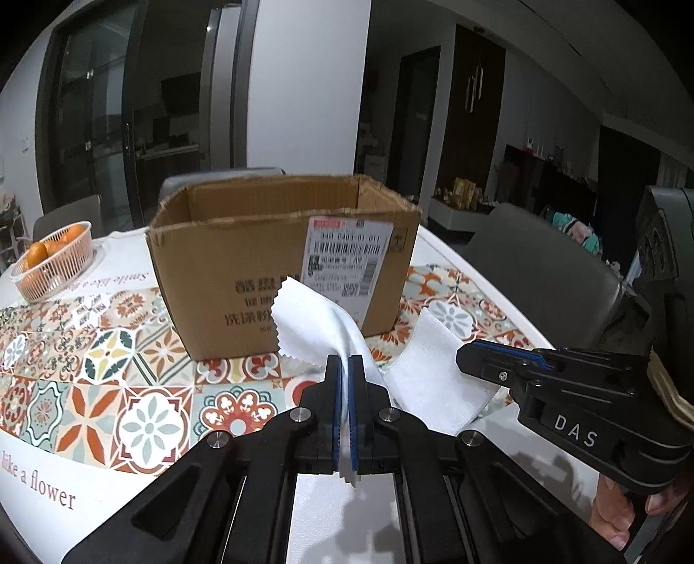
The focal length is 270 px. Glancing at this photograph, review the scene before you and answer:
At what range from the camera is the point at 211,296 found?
8.03 inches

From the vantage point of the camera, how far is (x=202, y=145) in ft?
4.191

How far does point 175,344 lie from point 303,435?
0.850 feet

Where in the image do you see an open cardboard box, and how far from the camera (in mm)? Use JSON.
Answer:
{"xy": [282, 260], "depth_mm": 206}

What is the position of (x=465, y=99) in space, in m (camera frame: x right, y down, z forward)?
(1.147, -1.845, 1.813)

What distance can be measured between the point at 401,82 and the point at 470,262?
10.965ft

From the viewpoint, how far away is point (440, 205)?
7.365 feet

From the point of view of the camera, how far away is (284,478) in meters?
0.054

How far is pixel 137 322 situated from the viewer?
0.909 feet

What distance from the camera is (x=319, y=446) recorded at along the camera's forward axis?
7.2cm

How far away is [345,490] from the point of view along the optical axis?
16.3cm

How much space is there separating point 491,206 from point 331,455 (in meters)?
2.734

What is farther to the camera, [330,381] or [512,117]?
[512,117]

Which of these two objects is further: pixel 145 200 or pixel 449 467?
pixel 145 200

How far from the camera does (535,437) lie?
0.194 meters

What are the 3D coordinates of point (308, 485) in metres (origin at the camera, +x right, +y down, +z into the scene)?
(-0.027, 0.144, 0.164)

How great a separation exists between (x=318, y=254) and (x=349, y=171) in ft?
4.403

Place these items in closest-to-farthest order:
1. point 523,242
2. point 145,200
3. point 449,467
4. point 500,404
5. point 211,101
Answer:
point 449,467 < point 500,404 < point 523,242 < point 211,101 < point 145,200
